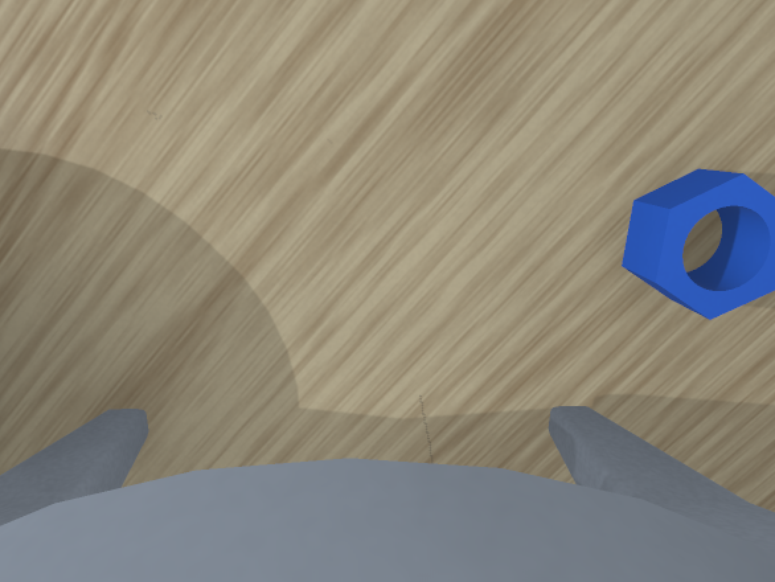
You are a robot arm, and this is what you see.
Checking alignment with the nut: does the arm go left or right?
Right
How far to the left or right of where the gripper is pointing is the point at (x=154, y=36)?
Left by 2.9cm
